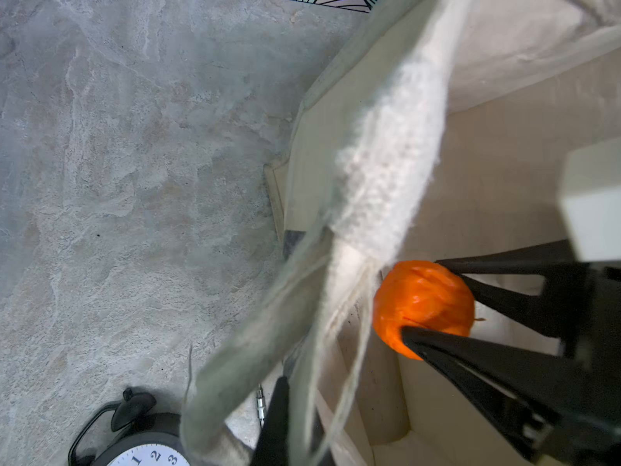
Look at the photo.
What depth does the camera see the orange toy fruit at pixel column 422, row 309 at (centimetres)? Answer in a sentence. In camera coordinates, the orange toy fruit at pixel column 422, row 309 has a depth of 16.5 centimetres.
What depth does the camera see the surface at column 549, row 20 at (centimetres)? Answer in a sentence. In camera coordinates, the surface at column 549, row 20 has a depth of 11.1 centimetres.
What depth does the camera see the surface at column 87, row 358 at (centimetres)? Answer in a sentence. In camera coordinates, the surface at column 87, row 358 has a depth of 23.2 centimetres.
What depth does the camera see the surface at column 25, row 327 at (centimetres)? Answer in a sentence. In camera coordinates, the surface at column 25, row 327 has a depth of 22.4 centimetres.
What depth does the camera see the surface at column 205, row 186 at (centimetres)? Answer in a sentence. In camera coordinates, the surface at column 205, row 186 has a depth of 31.1 centimetres.
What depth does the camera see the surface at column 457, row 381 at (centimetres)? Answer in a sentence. In camera coordinates, the surface at column 457, row 381 has a depth of 15.4 centimetres.
